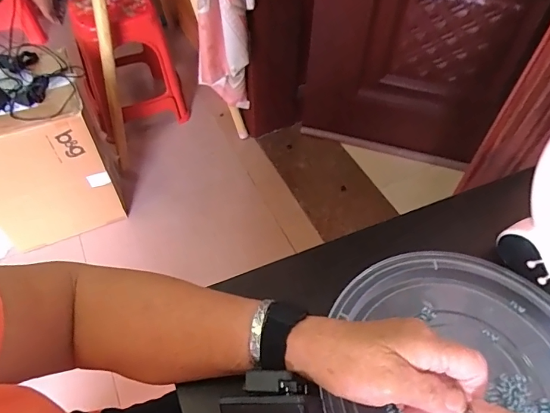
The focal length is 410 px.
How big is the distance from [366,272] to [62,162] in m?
0.927

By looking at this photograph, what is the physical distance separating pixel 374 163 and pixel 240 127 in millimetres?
516

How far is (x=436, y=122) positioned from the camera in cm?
140.9

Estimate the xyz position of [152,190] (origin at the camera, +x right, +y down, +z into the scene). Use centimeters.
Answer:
(-41.6, -5.4, 138.0)

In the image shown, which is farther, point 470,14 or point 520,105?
point 470,14

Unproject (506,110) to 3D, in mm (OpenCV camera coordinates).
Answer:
(298, -124, 547)

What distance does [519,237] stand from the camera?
15.85 inches

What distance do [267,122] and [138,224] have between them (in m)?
0.639

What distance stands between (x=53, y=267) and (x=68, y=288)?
0.032m

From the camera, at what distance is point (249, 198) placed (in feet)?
4.352

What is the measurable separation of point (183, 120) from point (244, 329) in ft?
4.702

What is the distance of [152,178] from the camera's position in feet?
4.616

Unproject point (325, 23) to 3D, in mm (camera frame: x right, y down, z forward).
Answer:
(163, -593, 1342)

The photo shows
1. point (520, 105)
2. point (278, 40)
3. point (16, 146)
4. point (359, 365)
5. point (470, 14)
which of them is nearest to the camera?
point (359, 365)

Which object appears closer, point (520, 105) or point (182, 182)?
point (520, 105)

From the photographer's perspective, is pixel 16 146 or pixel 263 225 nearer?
pixel 16 146

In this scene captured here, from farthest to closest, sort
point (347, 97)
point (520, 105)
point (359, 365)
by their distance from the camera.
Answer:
point (347, 97), point (520, 105), point (359, 365)

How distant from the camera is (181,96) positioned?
1.580 metres

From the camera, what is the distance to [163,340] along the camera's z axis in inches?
12.10

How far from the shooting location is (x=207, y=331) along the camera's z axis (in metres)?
0.306

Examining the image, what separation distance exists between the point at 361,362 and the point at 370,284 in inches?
5.29

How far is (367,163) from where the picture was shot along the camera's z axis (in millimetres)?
1504

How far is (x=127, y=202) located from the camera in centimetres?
138.7
